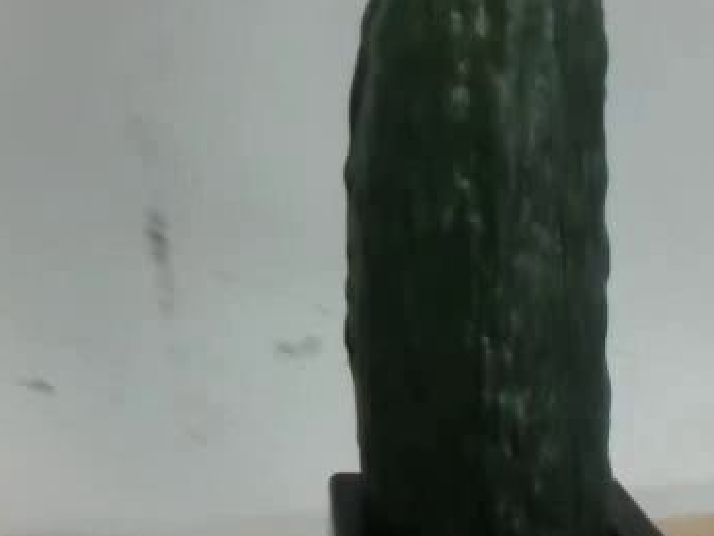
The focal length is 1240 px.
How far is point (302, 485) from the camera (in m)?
0.402
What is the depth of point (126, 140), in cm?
44.2
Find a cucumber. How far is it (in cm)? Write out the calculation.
Pixel: (474, 165)
Opposite edges: (346, 283), (607, 279)
Size in pixels = √((607 − 346)² + (283 − 279)²) = 261 px
True size ≈ 3.1 cm
Distance = focal length × true size / size in pixels = 1240 × 3.1 / 261 = 14.7 cm
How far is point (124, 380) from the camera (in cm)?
41.4
